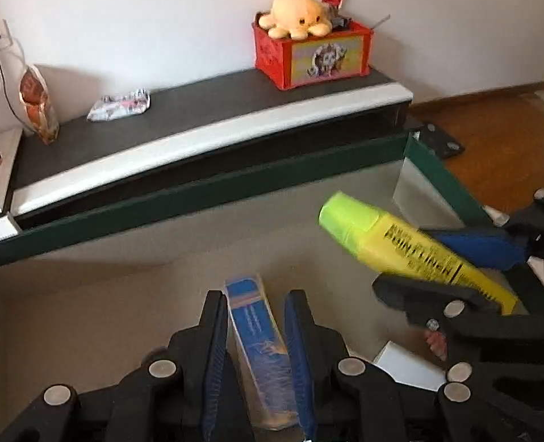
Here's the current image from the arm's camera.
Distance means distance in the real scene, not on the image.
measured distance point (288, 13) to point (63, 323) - 93.7 centimetres
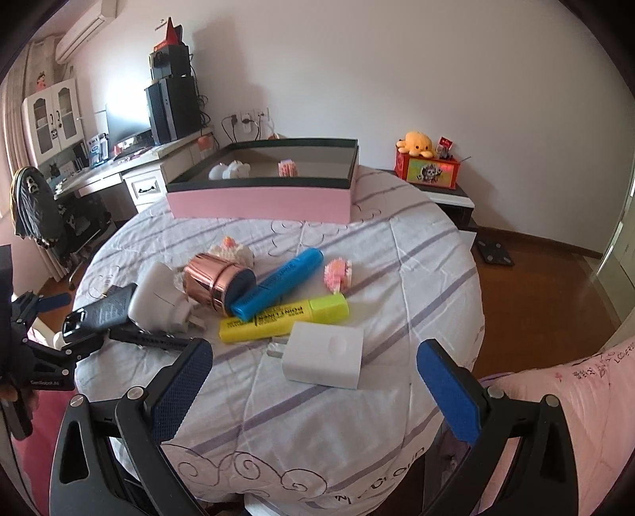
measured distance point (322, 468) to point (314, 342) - 8.3 centimetres
